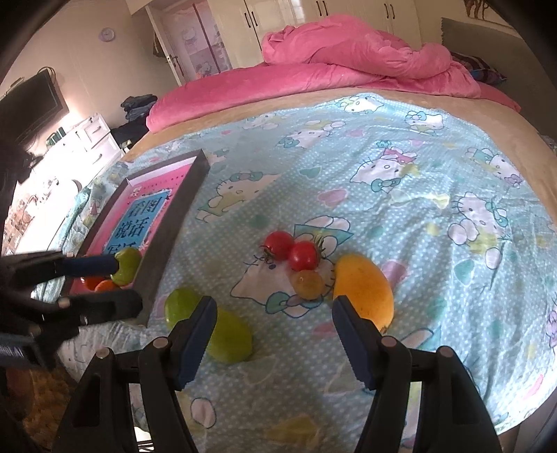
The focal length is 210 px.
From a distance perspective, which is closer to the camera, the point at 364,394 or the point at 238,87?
the point at 364,394

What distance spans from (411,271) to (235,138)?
0.423 meters

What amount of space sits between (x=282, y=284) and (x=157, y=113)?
3.096ft

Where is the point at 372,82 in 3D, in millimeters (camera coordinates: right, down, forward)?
(329, -552, 522)

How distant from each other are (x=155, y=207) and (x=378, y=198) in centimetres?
33.6

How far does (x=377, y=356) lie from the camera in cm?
6.5

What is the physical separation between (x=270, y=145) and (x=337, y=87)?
1.495 ft

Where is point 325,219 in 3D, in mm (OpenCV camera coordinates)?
(53, -27, 228)

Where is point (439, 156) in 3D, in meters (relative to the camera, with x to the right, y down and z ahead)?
(0.259, -0.139, 0.246)

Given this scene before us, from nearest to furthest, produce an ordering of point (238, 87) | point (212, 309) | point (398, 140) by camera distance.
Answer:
1. point (212, 309)
2. point (398, 140)
3. point (238, 87)

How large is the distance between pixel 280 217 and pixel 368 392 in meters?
0.199

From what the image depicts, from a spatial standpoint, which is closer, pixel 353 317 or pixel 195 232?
pixel 353 317

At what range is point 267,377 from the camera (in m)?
0.141

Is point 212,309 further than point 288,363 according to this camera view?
No

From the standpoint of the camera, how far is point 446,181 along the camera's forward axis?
21.5 centimetres

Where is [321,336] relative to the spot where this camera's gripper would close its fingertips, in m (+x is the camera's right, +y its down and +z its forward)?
(0.035, 0.037, 0.026)

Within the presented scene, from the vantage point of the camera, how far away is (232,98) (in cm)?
61.7

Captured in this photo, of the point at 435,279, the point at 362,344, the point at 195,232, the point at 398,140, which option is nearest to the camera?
the point at 362,344

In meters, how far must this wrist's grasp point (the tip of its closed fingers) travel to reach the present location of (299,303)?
0.057

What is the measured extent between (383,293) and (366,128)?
32.6 centimetres

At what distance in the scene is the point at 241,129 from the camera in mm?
447

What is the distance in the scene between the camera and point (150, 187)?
1.223ft

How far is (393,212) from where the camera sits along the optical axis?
0.683 ft

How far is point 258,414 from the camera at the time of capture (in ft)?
0.401

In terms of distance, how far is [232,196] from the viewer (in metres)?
0.292

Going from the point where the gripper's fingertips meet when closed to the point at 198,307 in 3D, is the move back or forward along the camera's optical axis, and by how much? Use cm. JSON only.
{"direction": "back", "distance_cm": 2.5}

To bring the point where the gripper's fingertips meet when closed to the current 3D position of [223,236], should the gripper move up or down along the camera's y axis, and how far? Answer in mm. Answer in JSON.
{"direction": "up", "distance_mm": 45}
